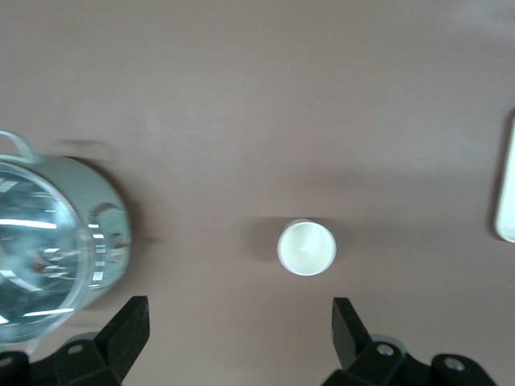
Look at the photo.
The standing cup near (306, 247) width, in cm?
approx. 8 cm

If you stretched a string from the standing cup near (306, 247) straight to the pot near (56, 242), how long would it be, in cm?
approx. 38 cm

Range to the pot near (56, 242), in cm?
approx. 47 cm

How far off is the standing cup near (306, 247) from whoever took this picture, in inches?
approx. 18 in

